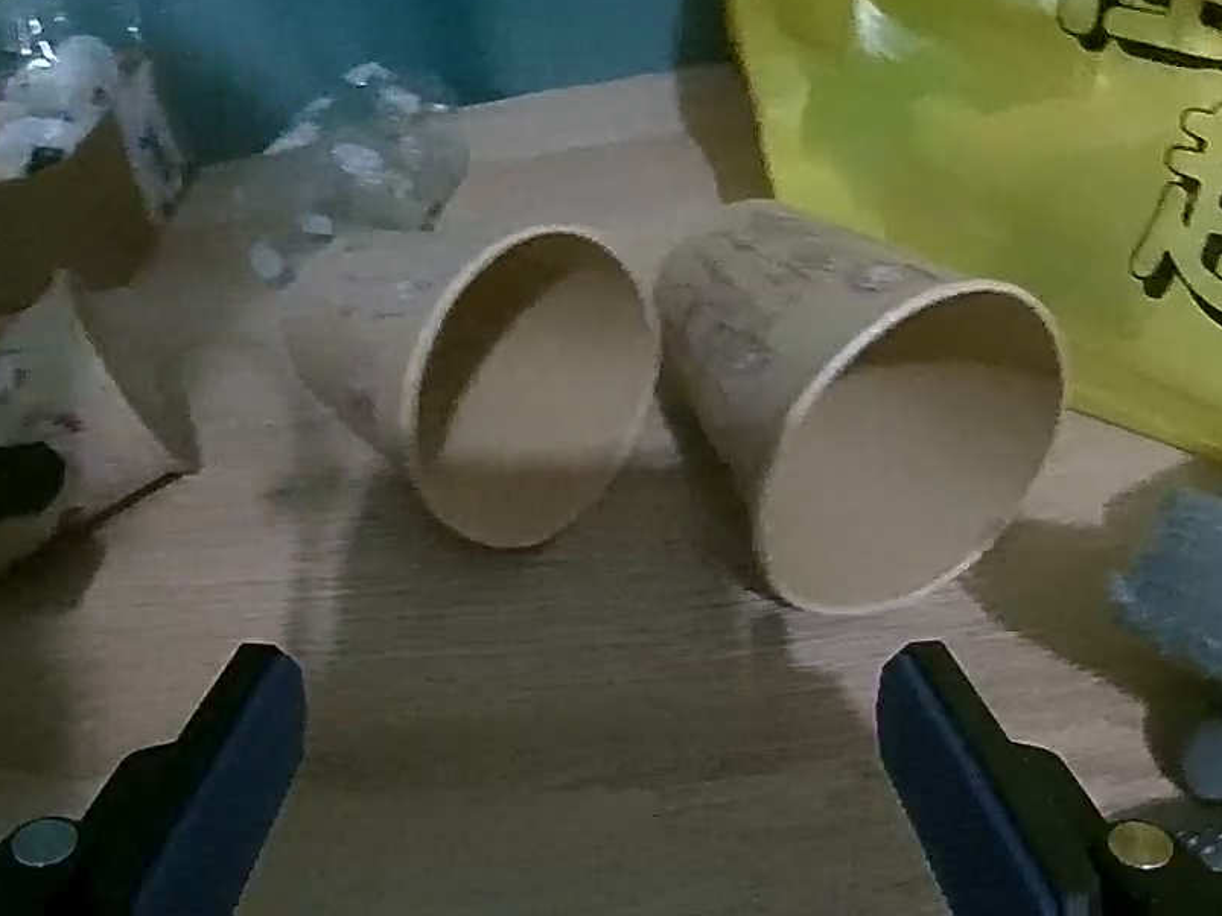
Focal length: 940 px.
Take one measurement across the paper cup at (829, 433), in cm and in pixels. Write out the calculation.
Physical size ≈ 6.9 cm
Opposite edges: (774, 594), (893, 248)
Apparent size = √((893 - 774)² + (594 - 248)²) = 366 px
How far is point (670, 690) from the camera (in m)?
0.184
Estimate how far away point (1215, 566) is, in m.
0.119
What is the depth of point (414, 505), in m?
0.239
